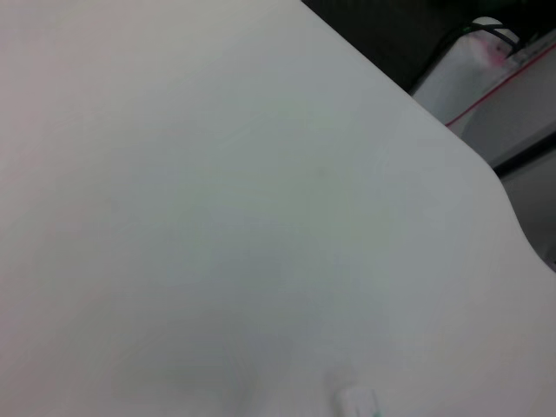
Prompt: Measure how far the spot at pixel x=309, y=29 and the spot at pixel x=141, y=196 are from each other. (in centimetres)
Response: 12.7 centimetres

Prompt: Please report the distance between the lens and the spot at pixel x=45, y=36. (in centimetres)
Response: 24.6 centimetres

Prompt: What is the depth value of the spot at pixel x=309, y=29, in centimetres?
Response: 28.0 centimetres

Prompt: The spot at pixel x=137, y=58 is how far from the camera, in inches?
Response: 10.0 inches

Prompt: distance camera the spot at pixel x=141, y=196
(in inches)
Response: 9.2 inches

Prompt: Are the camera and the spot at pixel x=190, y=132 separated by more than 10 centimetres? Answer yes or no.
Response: yes

